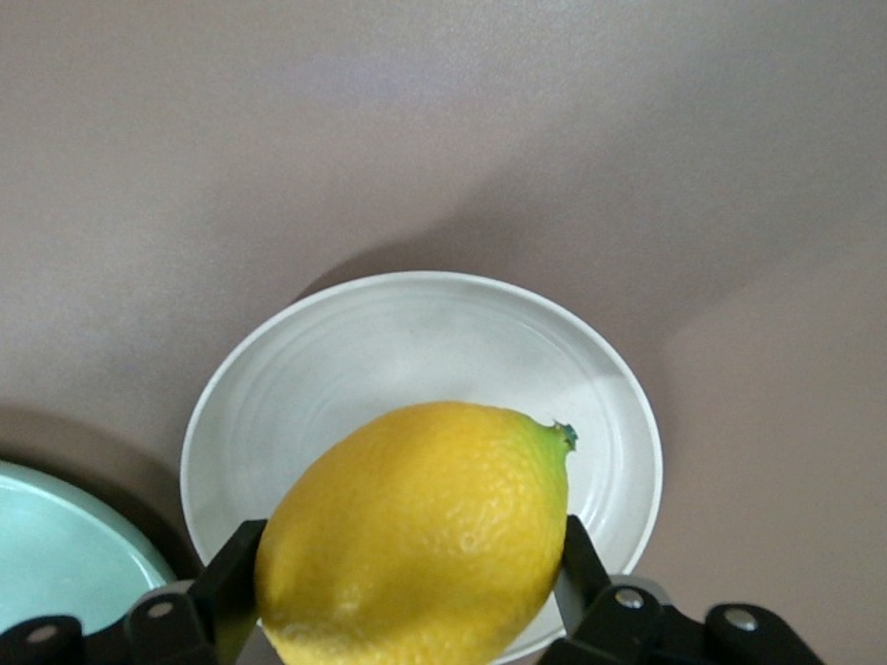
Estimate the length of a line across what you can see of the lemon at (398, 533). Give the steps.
True size ≈ 7.3 cm
Edges: (264, 533), (563, 533)
Size in the image = 563 - 264 = 299 px
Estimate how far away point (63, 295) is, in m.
0.216
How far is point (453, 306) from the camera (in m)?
0.210
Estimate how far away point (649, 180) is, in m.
0.209
